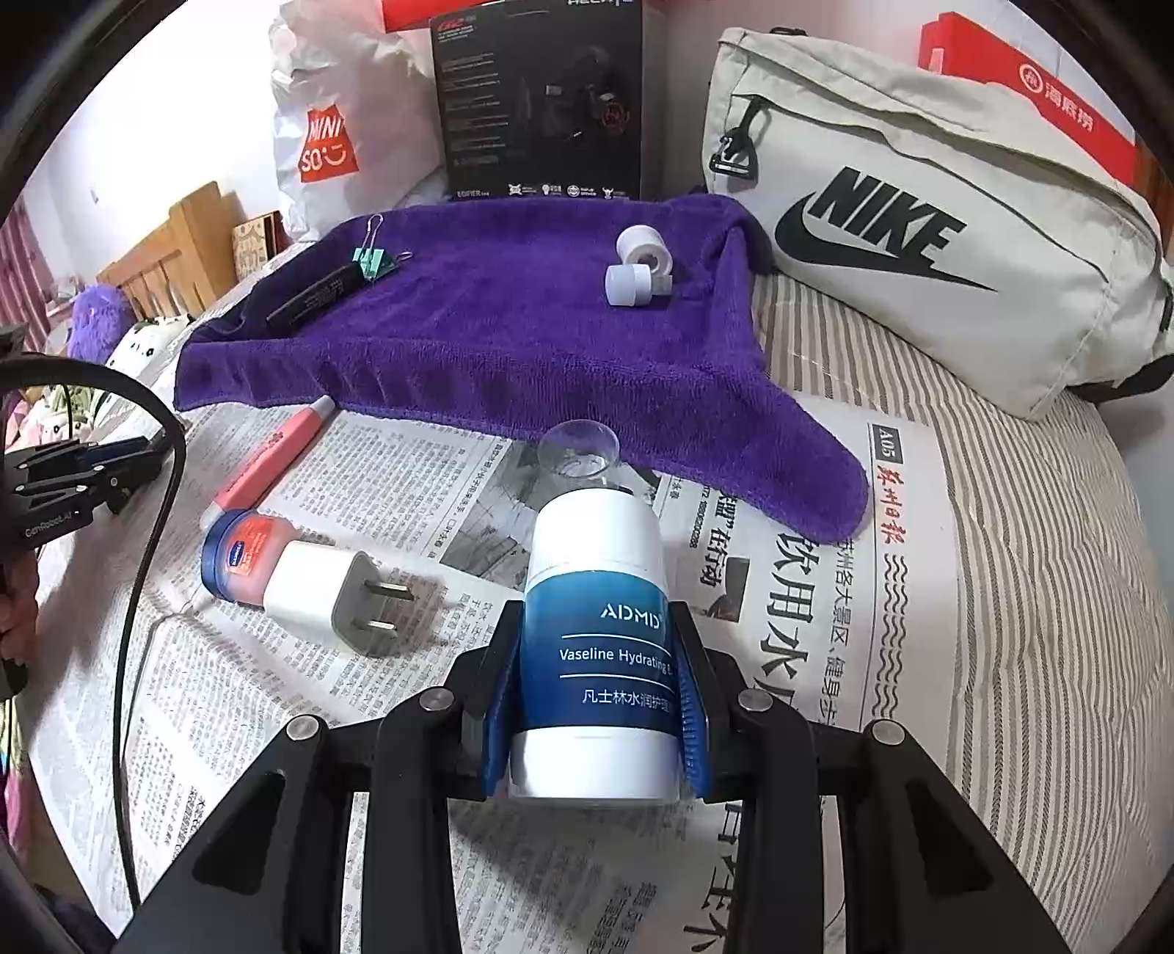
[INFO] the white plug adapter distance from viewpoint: 4 inches
